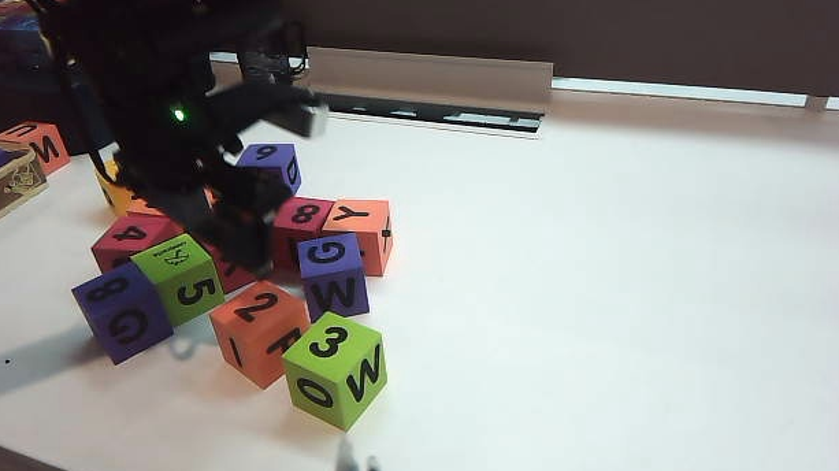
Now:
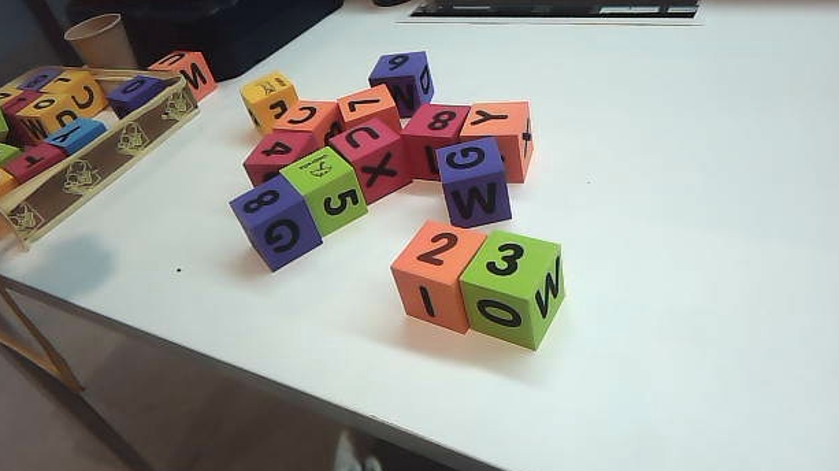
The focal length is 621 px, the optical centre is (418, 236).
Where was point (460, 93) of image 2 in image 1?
[326, 188]
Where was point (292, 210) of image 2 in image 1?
[141, 299]
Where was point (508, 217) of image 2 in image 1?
[365, 310]
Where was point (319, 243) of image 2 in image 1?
[170, 333]
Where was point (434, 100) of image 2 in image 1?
[300, 193]
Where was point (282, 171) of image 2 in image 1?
[134, 258]
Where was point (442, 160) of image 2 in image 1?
[303, 254]
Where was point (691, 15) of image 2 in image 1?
[534, 130]
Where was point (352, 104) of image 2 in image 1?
hidden
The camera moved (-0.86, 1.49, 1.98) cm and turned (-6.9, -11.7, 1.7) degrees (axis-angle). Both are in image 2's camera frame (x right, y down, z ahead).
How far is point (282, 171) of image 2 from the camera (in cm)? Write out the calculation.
In image 1: (134, 258)
Lens distortion: small
Corrected for the turn = (134, 258) rotated by (6.9, 11.7, -1.7) degrees = (275, 190)
Disparity in y = 190 − 171 = 19 px
Pixels from centre = 190 − 236 = -46 px
Depth = (focal length × move down − pixels from centre × move ahead) ÷ disparity = (621 × 1.49 − (-46) × 1.98) ÷ 19 = (925.29 − (-91.08)) ÷ 19 = 1016.37 ÷ 19 = 53.5 cm
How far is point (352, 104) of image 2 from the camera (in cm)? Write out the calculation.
In image 1: hidden, so can't triangulate
Depth ≈ 60.6 cm
